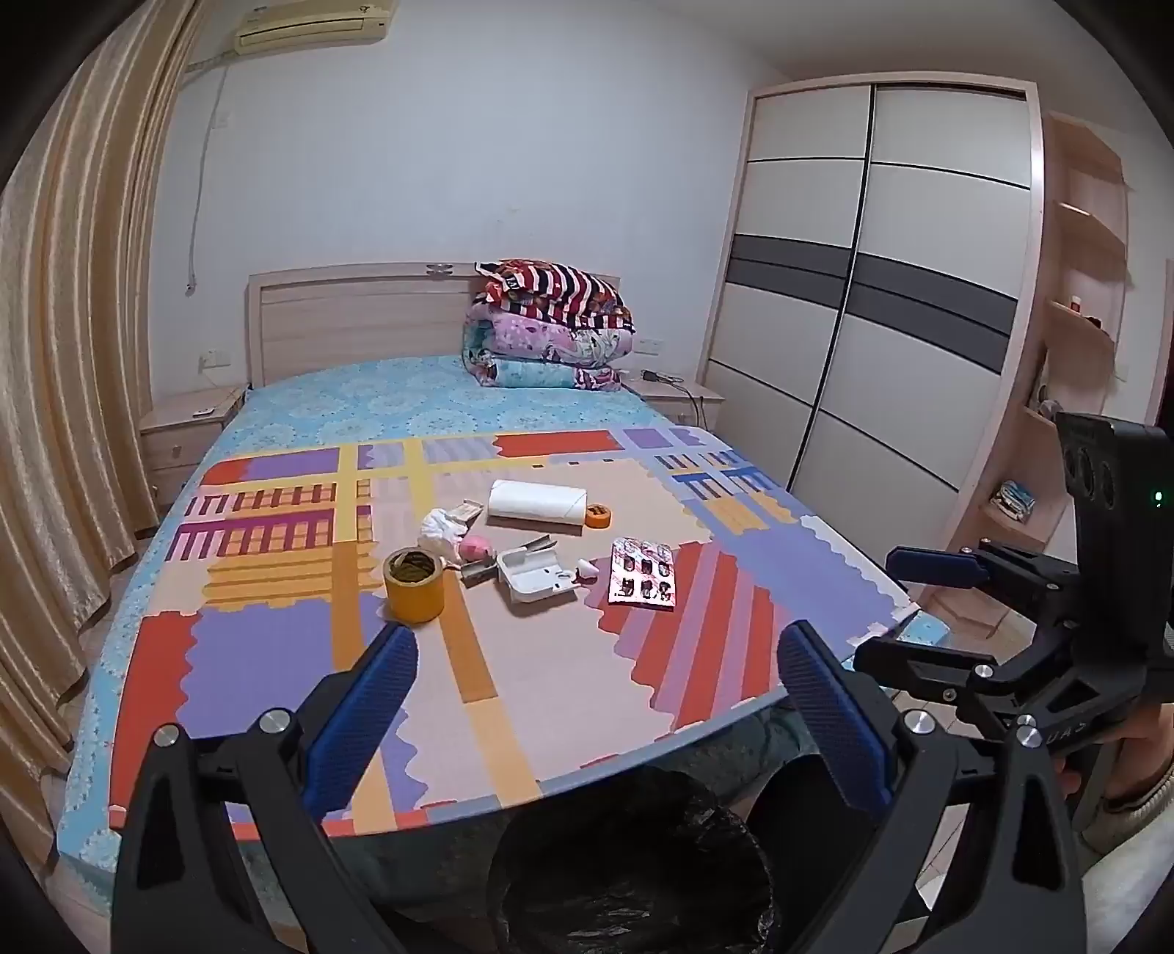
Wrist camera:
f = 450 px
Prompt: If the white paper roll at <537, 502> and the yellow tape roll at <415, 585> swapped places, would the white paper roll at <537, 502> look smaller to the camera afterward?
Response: No.

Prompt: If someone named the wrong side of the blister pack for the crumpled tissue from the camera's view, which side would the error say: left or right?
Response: Right.

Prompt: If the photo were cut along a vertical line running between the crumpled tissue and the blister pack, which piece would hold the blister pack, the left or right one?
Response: Right.

